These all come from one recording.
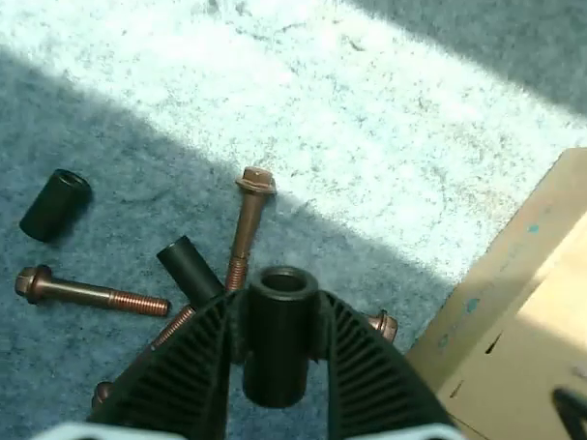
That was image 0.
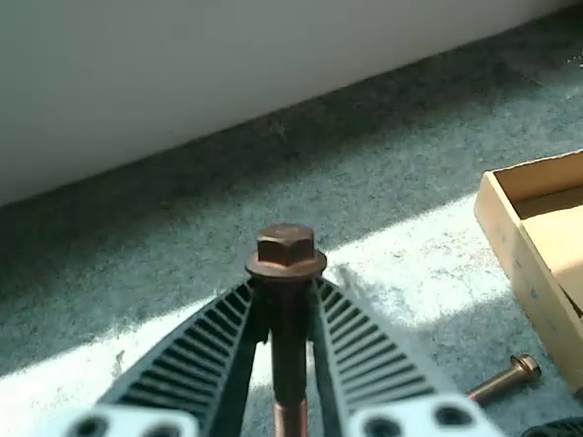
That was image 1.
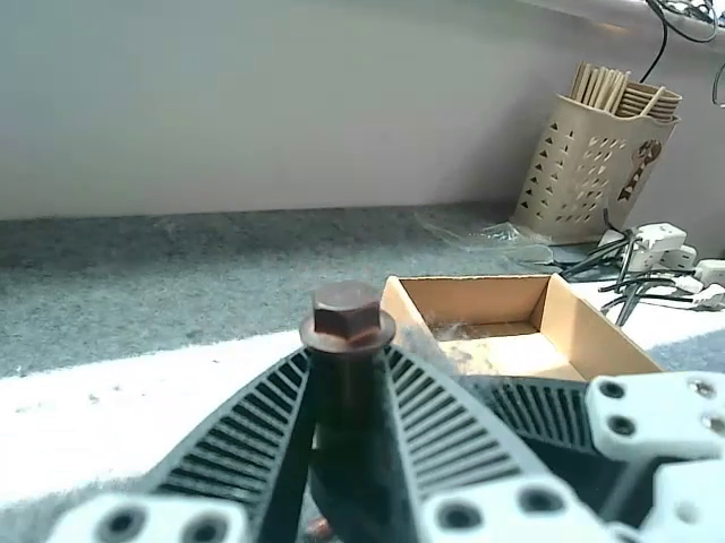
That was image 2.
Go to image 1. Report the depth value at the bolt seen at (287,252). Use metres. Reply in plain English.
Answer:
Maybe 0.116 m.
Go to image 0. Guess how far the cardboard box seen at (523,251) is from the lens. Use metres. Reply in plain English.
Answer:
Roughly 0.195 m.
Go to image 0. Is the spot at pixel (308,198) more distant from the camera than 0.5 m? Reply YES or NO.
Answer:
NO
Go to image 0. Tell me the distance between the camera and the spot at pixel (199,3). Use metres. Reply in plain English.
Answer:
0.214 m.
